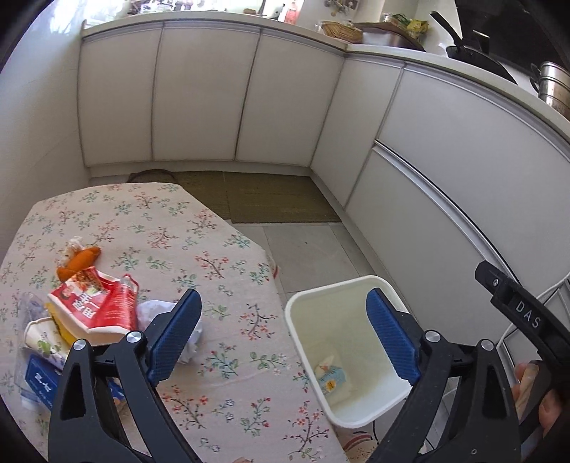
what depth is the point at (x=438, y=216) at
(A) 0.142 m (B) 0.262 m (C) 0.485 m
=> (C)
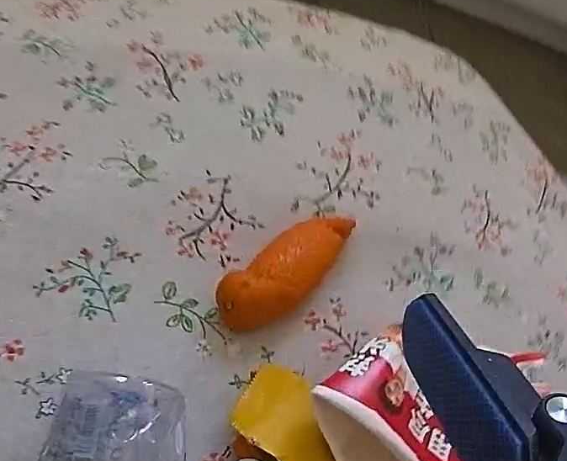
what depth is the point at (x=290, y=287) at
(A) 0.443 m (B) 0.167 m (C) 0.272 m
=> (C)
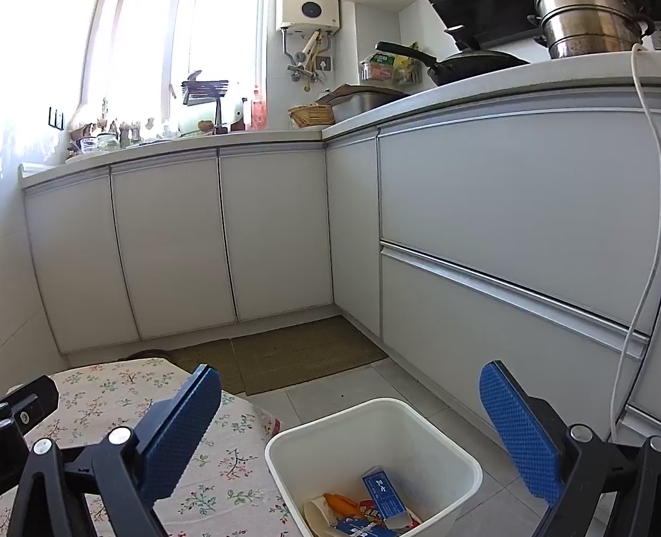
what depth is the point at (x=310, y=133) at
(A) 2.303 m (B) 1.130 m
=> (B)
